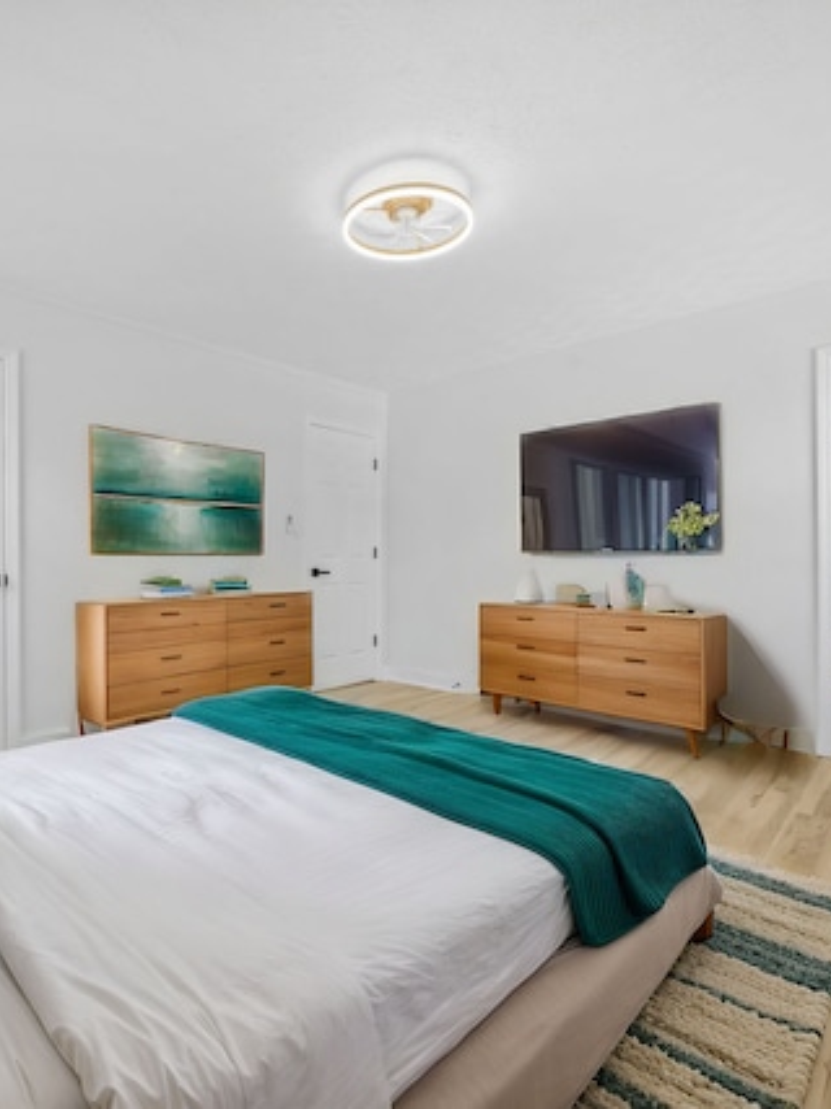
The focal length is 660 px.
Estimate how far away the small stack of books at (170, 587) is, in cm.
401.0
